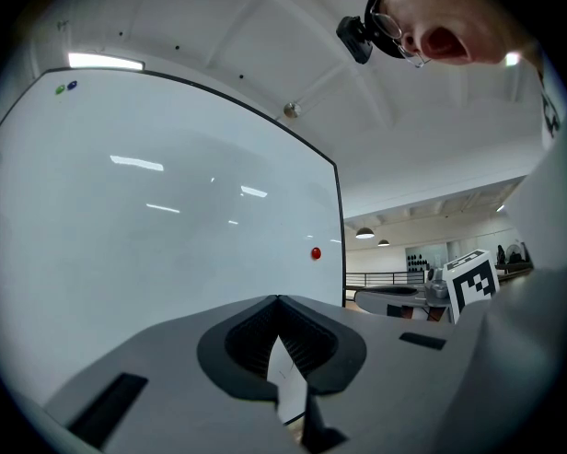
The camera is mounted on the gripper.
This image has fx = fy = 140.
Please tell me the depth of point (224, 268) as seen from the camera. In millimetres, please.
It's 207 mm away.
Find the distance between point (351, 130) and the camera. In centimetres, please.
201.6 cm or so.
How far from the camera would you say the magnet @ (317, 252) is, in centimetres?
Roughly 34.8 cm from the viewpoint.
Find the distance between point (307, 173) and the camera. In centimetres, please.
39.1 cm or so.
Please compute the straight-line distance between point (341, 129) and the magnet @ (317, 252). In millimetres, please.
Roughly 2616 mm in a straight line.
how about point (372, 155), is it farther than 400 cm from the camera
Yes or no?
no
